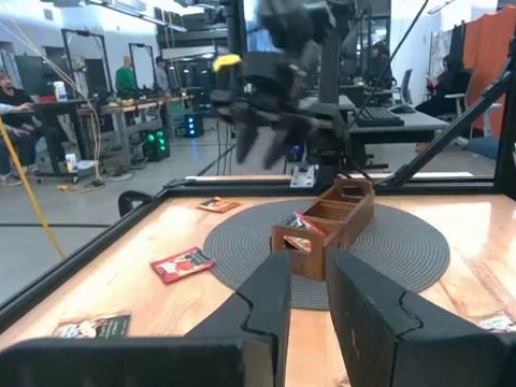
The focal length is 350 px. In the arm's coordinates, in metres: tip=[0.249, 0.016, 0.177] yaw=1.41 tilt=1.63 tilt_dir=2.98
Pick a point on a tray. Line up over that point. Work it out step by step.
Tray: pixel (324, 219)
Going straight down, the gripper lands: below the image
Offset right in the image ≈ 0.060 m
Offset up in the image ≈ 0.397 m
Image right, in the arm's axes = (cos(yaw), sin(yaw)) = (cos(1.41), sin(1.41)) = (0.160, 0.987)
Image up, in the arm's axes = (-sin(yaw), cos(yaw)) = (-0.987, 0.160)
Move = offset right * image right + offset up * image up = 0.060 * (0.160, 0.987) + 0.397 * (-0.987, 0.160) = (-0.382, 0.123) m
Target = tip + move = (0.249, 0.016) + (-0.382, 0.123) = (-0.133, 0.139) m
Distance to move = sqrt((-0.382)^2 + 0.123^2) = 0.401 m
Lined up before the move (within 0.02 m)? 0.401 >= 0.02, so no
